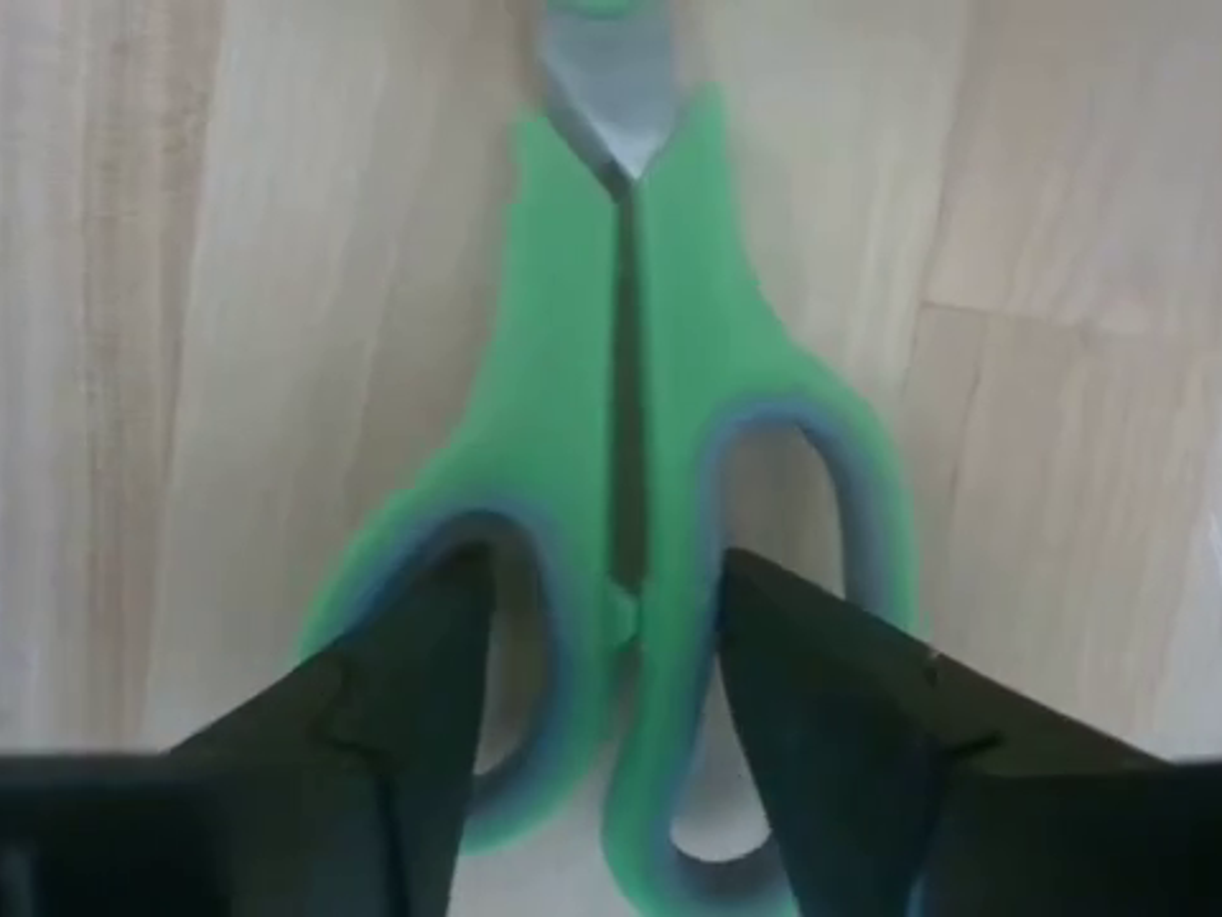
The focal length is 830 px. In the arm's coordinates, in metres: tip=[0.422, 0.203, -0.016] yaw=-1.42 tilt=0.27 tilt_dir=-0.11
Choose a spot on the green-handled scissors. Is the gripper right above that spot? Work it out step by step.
Green-handled scissors: at (518, 472)
Where the gripper would land: (615, 600)
Error right in the picture ≈ -0.013 m
Error up in the picture ≈ 0.018 m
Picture right, in the arm's axes = (cos(yaw), sin(yaw)) = (cos(-1.42), sin(-1.42)) = (0.150, -0.989)
Picture up, in the arm's axes = (-sin(yaw), cos(yaw)) = (0.989, 0.150)
Move = error right × picture right + error up × picture up = -0.013 × (0.150, -0.989) + 0.018 × (0.989, 0.150) = (0.016, 0.016) m
Target = tip + move = (0.422, 0.203) + (0.016, 0.016) = (0.438, 0.219) m
Distance to move = √(0.016² + 0.016²) = 0.023 m
Lined up (within 0.02 m)? 0.023 ≥ 0.02, so no
